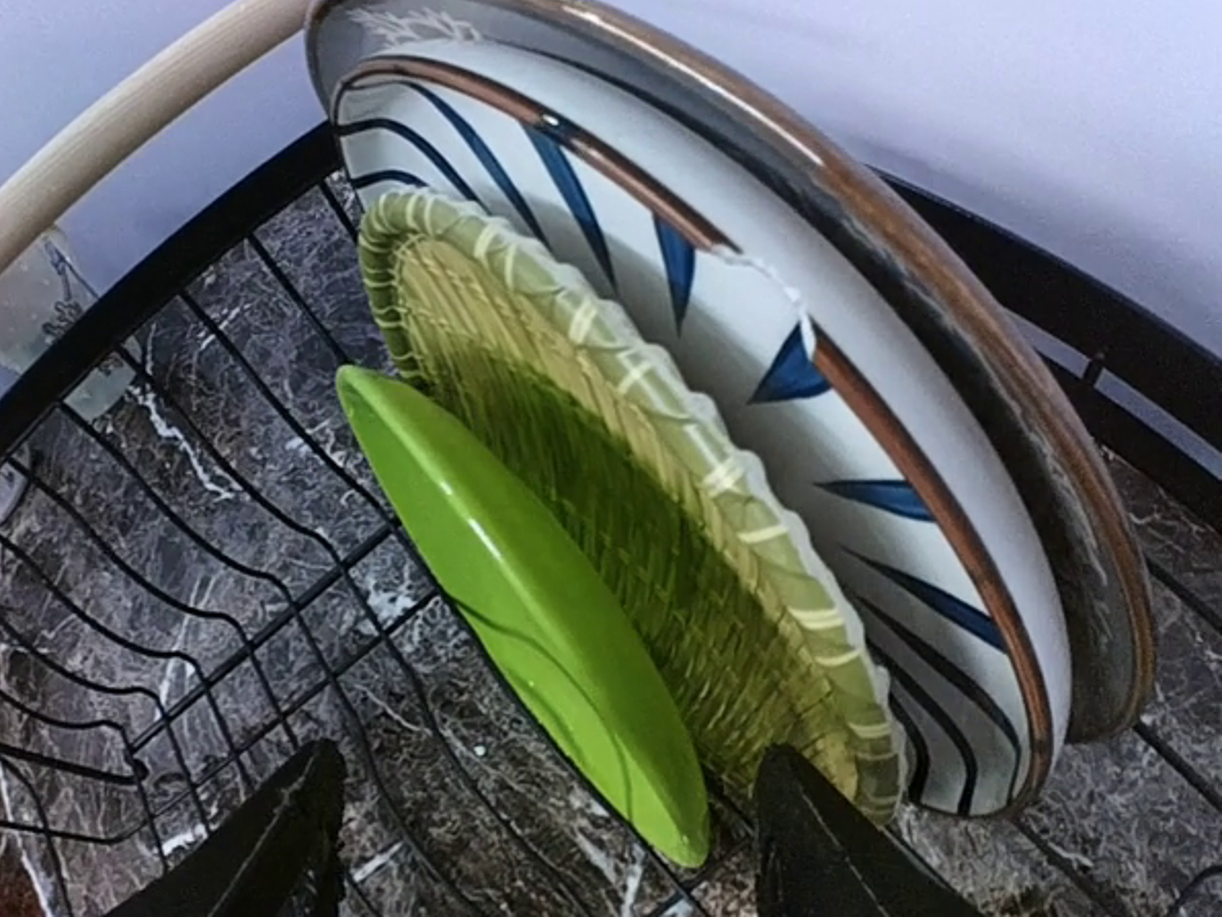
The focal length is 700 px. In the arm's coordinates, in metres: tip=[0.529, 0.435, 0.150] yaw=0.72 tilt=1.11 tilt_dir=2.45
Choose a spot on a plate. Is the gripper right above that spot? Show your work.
Plate: pixel (568, 651)
Going straight down, the gripper lands at: (676, 827)
Gap right in the image ≈ 0.004 m
Gap up in the image ≈ 0.019 m
Image right, in the arm's axes = (cos(yaw), sin(yaw)) = (cos(0.72), sin(0.72)) = (0.752, 0.659)
Image up, in the arm's axes = (-sin(yaw), cos(yaw)) = (-0.659, 0.752)
Move = gap right * image right + gap up * image up = 0.004 * (0.752, 0.659) + 0.019 * (-0.659, 0.752) = (-0.010, 0.017) m
Target = tip + move = (0.529, 0.435) + (-0.010, 0.017) = (0.519, 0.452) m
Length of the move = sqrt((-0.010)^2 + 0.017^2) = 0.01972 m
Lined up (within 0.02 m)? 0.01972 < 0.02, so yes
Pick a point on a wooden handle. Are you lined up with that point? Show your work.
Wooden handle: pixel (263, 19)
Going straight down, the gripper lands at: (676, 827)
Gap right in the image ≈ -0.062 m
Gap up in the image ≈ 0.171 m
Image right, in the arm's axes = (cos(yaw), sin(yaw)) = (cos(0.72), sin(0.72)) = (0.752, 0.659)
Image up, in the arm's axes = (-sin(yaw), cos(yaw)) = (-0.659, 0.752)
Move = gap right * image right + gap up * image up = -0.062 * (0.752, 0.659) + 0.171 * (-0.659, 0.752) = (-0.159, 0.088) m
Target = tip + move = (0.529, 0.435) + (-0.159, 0.088) = (0.370, 0.523) m
Length of the move = sqrt((-0.159)^2 + 0.088^2) = 0.182 m
Lined up (within 0.02 m)? 0.182 >= 0.02, so no
